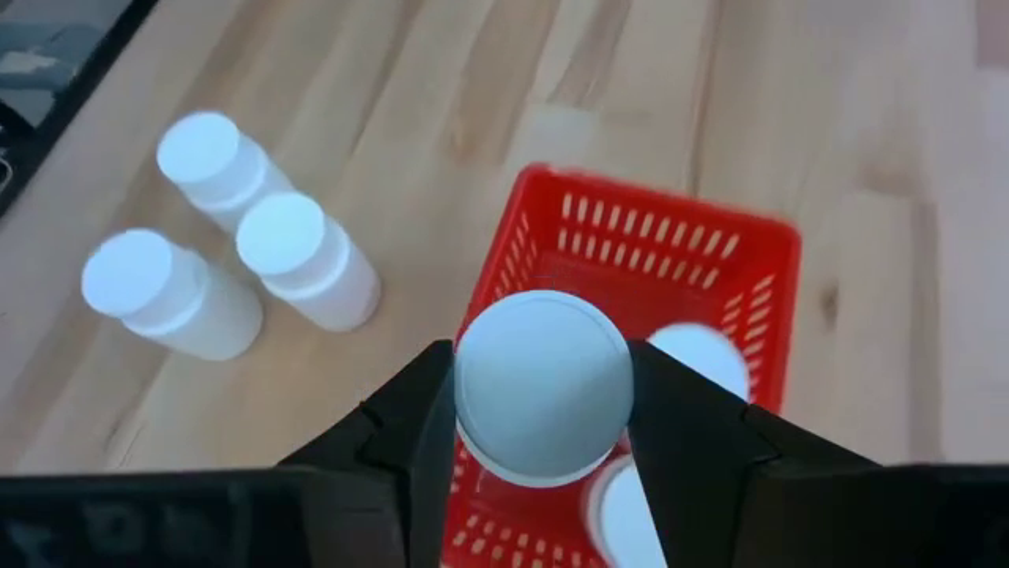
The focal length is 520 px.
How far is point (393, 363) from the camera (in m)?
0.25
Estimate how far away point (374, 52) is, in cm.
32.4
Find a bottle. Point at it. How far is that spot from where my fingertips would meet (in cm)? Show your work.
Where the fingertips would meet: at (551, 367), depth ≈ 10.9 cm
Bottle: at (152, 284), depth ≈ 19.5 cm
Ahead = object depth - fingertip depth = 19.5 - 10.9 = 8.6 cm
Right of the fingertips ≈ -14.4 cm
Down from the fingertips ≈ -1.7 cm
Straight-line distance = sqrt(ahead^2 + right^2 + down^2) = sqrt(8.6^2 + (-14.4)^2 + (-1.7)^2) = 16.9 cm
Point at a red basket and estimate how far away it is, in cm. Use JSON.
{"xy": [670, 259], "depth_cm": 23.3}
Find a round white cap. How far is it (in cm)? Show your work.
Position in the image: (544, 376)
Opposite edges: (538, 290), (549, 484)
Apparent size = sqrt((549 - 538)^2 + (484 - 290)^2) = 194 px
Physical size ≈ 3.6 cm
Distance from the camera = focal length * physical size / apparent size = 520 * 3.6 / 194 = 9.6 cm
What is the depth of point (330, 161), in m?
0.29
